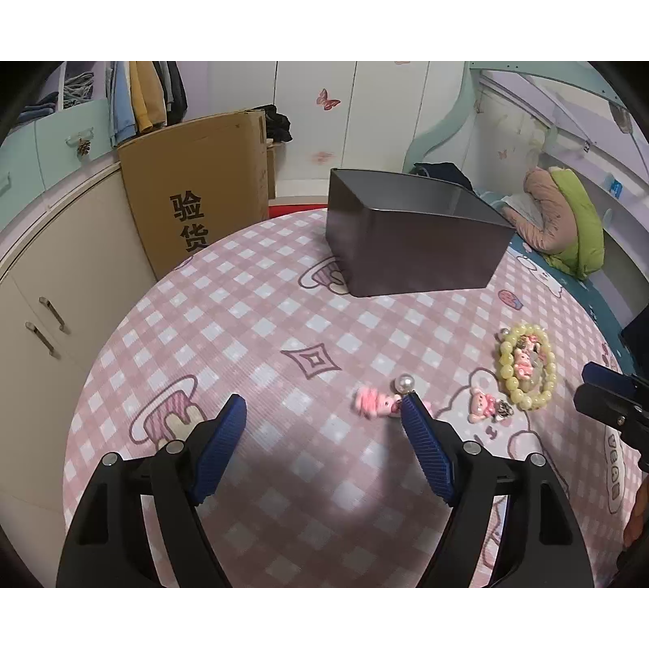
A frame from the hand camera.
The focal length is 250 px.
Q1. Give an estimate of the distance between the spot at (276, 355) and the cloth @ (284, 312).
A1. 3 centimeters.

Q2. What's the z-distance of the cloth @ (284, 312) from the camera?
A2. 16 centimeters.

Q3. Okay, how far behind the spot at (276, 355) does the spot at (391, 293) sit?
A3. 4 centimeters.

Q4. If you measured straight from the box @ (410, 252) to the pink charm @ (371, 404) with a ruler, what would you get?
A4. 10 centimeters.

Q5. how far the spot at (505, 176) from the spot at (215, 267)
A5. 204 centimeters.

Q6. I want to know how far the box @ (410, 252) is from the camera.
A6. 15 centimeters.

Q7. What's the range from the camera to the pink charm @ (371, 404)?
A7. 13 centimeters.

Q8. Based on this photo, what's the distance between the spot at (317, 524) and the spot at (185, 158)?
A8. 81 centimeters.

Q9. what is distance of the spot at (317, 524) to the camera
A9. 9 centimeters.

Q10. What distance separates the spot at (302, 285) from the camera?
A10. 18 centimeters.

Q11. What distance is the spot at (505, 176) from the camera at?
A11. 121 centimeters.

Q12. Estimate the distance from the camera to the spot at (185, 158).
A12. 50 centimeters.

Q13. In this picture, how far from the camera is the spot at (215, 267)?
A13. 19 centimeters.

